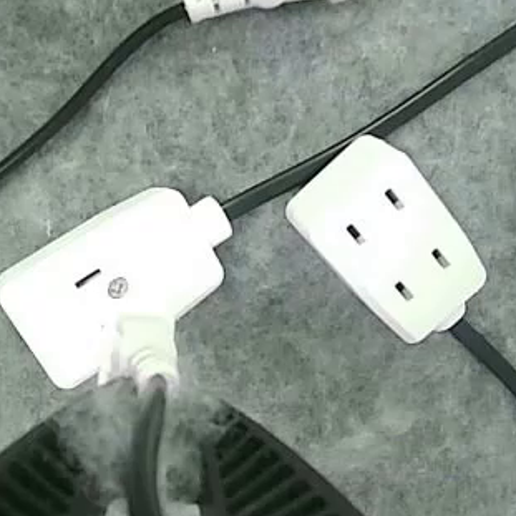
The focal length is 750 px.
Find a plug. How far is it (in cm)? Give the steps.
Location: (370, 214)
Edge pixels: (326, 165), (461, 312)
Apparent size = √((461 - 326)² + (312 - 165)²) = 200 px
Real size ≈ 5.2 cm
Distance = focal length · real size / apparent size = 750 · 5.2 / 200 = 19.5 cm
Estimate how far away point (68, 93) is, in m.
0.180
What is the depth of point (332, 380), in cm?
21.1
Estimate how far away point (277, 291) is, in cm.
20.2
